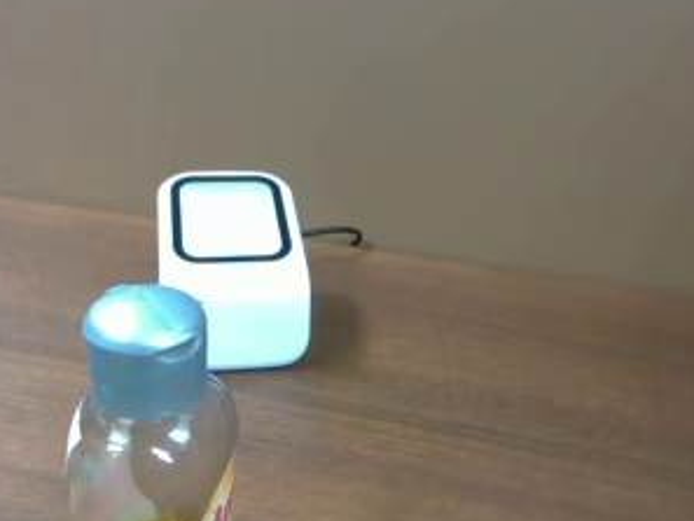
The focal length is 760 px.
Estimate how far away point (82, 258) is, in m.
0.59
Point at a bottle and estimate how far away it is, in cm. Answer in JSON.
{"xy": [157, 428], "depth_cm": 19.5}
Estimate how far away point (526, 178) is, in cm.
59.5
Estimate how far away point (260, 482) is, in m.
0.38
